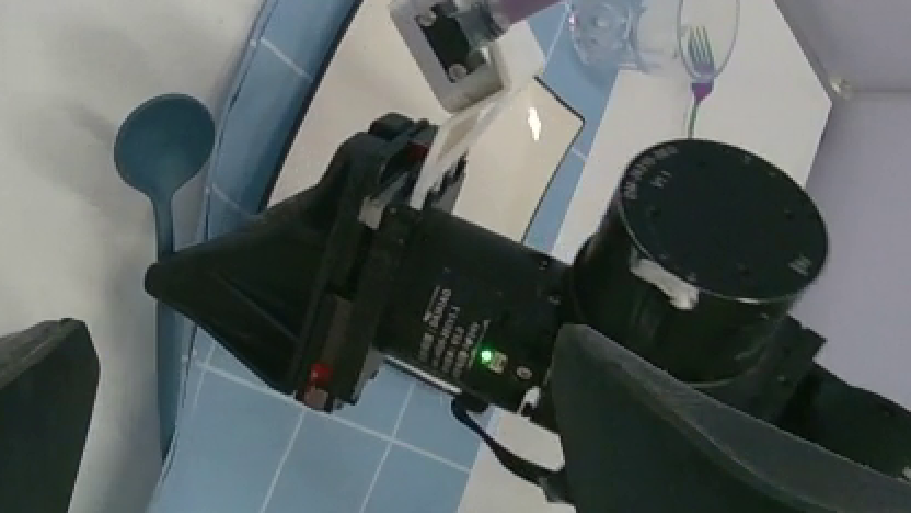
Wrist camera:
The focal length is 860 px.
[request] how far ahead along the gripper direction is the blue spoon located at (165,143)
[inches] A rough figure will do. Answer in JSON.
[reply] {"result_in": 6}
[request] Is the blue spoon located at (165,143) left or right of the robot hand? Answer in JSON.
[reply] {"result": "left"}
